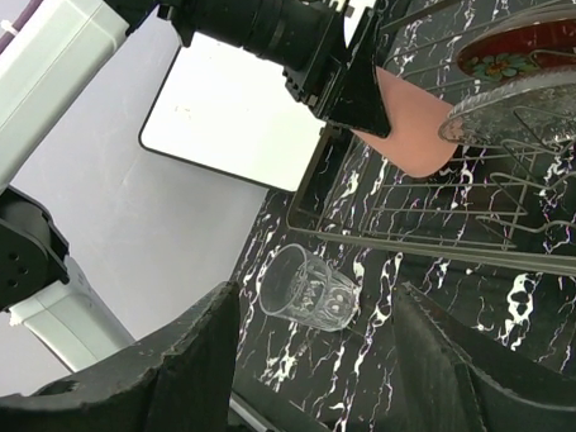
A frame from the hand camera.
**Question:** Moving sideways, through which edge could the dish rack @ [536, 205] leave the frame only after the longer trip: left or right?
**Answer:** left

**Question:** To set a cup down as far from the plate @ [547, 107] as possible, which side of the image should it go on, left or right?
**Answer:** left

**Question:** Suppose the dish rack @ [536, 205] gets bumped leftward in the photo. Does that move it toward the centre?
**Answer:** yes

